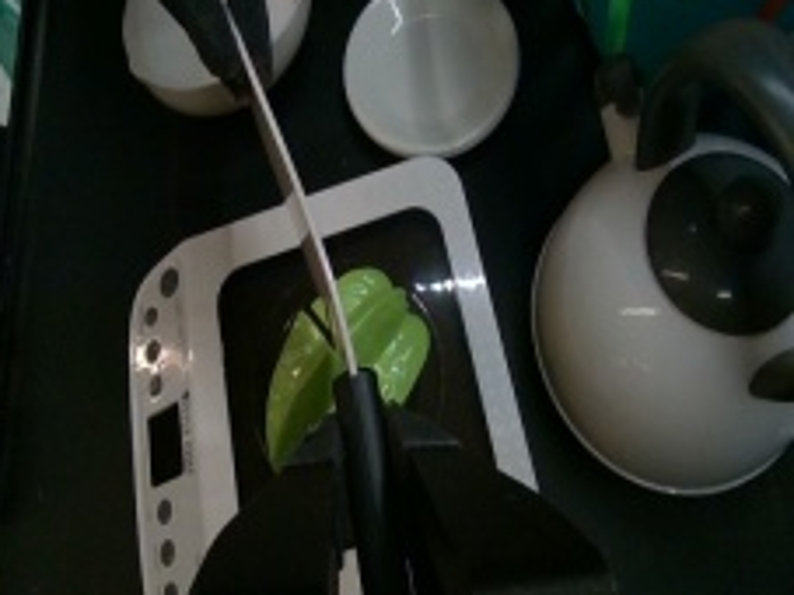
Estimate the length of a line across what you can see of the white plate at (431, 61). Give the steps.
Actual size ≈ 10.4 cm
Edges: (344, 63), (519, 63)
Size in the image = 519 - 344 = 175 px
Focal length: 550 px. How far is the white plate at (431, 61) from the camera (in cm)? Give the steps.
Depth = focal length × actual size / size in the image = 550 × 10.4 / 175 = 32.7 cm
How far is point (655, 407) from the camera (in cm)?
22.2
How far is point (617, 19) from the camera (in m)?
0.273
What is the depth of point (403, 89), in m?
0.331
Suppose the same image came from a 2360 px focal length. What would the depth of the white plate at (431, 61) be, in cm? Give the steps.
Depth = focal length × actual size / size in the image = 2360 × 10.4 / 175 = 140.3 cm
